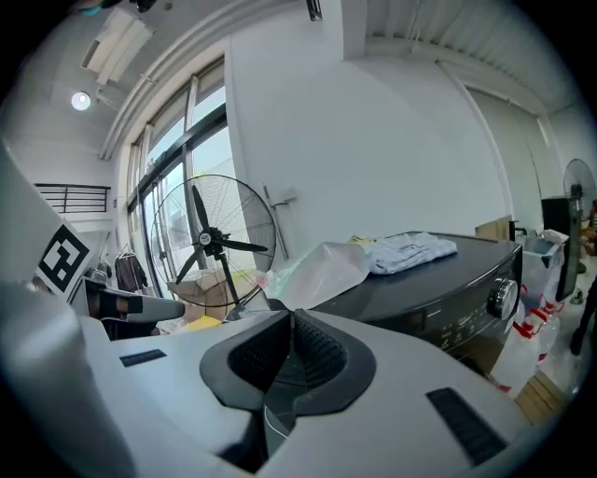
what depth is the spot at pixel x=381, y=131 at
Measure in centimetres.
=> 70.9 cm from the camera.
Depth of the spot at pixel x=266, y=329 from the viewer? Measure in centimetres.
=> Maybe 7.6 cm.
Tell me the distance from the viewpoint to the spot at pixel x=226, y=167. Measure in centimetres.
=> That's 133.1 cm.
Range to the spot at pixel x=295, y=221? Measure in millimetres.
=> Estimated at 907 mm.
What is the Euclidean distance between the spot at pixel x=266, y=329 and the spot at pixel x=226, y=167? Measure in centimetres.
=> I get 167.3 cm.
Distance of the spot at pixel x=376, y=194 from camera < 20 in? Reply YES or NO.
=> NO
